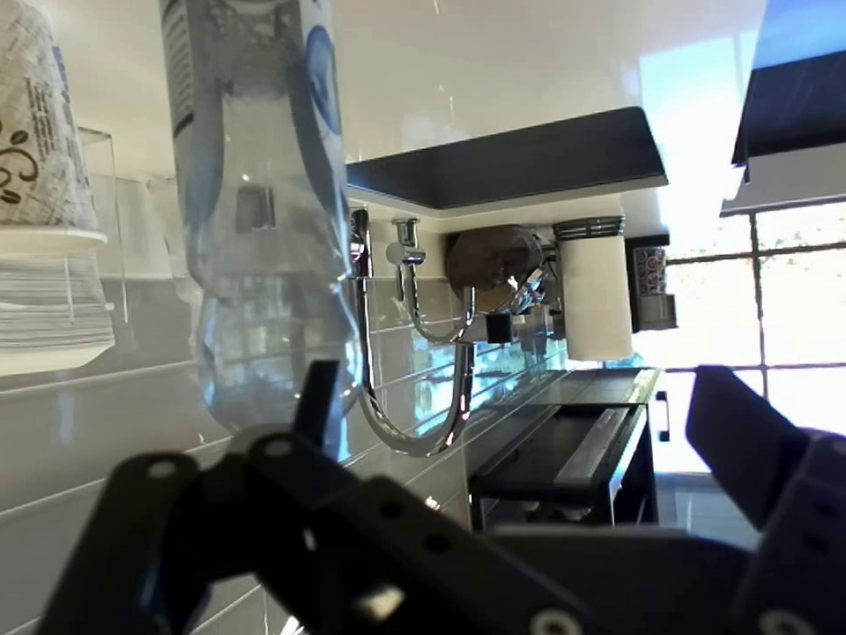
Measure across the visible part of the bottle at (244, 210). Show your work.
True size ≈ 5.1 cm
Endpoints: (183, 217), (345, 201)
Size in pixels = √((345 - 183)² + (217 - 201)²) = 163 px
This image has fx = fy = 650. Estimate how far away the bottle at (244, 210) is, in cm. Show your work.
Depth = focal length × true size / size in pixels = 650 × 5.1 / 163 = 20.3 cm
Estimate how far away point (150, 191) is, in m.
0.705
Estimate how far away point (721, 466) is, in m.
0.143
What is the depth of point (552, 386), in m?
2.810
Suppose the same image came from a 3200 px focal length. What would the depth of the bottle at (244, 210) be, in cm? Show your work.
Depth = focal length × true size / size in pixels = 3200 × 5.1 / 163 = 100.1 cm
